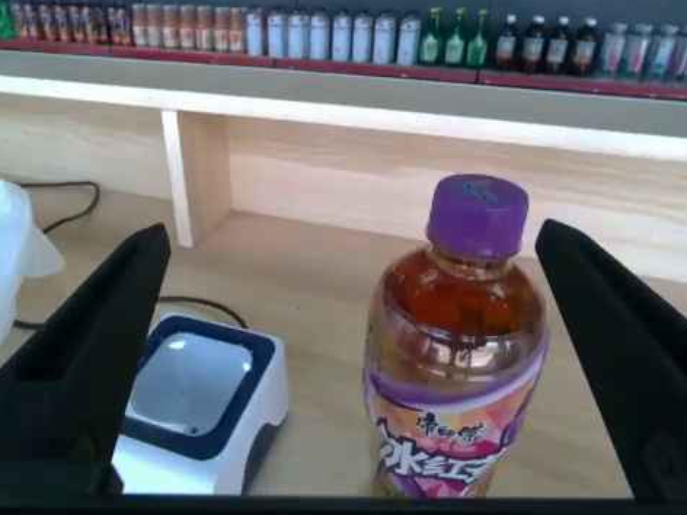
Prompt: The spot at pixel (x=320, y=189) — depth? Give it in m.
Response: 0.473 m from the camera.

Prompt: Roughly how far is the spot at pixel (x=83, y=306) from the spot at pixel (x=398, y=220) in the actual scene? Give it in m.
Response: My estimate is 0.396 m.

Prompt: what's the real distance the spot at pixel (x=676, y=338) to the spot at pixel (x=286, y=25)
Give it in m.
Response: The distance is about 1.971 m.

